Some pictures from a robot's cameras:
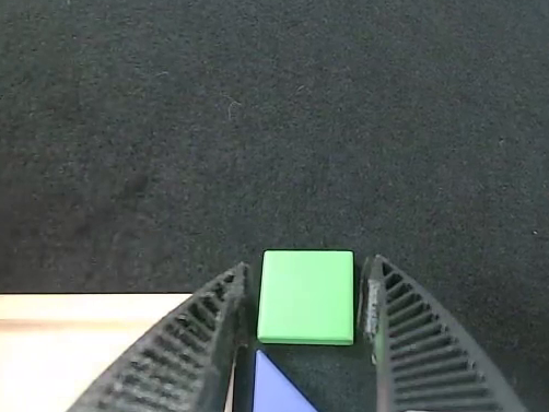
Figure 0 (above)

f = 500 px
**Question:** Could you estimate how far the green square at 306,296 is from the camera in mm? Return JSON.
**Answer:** {"result_mm": 185}

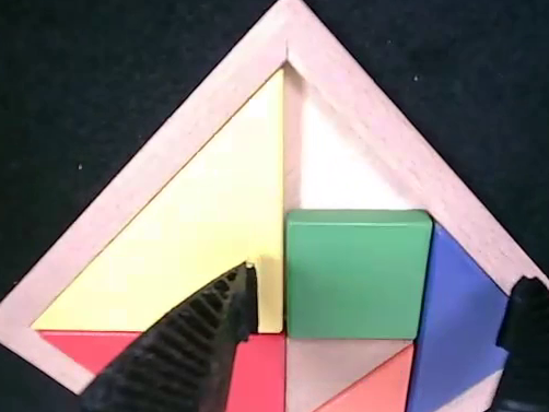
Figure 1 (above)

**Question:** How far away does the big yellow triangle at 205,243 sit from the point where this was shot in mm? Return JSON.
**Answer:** {"result_mm": 134}

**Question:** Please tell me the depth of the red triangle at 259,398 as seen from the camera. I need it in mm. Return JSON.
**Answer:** {"result_mm": 155}

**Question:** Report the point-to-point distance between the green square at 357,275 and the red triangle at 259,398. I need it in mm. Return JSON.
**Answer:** {"result_mm": 54}

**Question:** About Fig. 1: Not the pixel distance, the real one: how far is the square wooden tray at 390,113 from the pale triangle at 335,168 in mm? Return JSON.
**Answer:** {"result_mm": 20}

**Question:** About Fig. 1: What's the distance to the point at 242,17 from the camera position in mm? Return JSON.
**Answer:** {"result_mm": 117}

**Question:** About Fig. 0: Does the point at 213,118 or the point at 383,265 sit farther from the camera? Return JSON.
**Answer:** {"result": "point at 213,118"}

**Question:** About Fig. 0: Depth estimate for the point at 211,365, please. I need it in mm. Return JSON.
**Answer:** {"result_mm": 95}

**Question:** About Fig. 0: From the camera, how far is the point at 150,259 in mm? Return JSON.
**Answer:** {"result_mm": 210}

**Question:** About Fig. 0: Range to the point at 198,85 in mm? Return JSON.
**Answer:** {"result_mm": 252}

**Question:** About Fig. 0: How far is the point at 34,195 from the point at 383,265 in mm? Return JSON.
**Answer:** {"result_mm": 169}

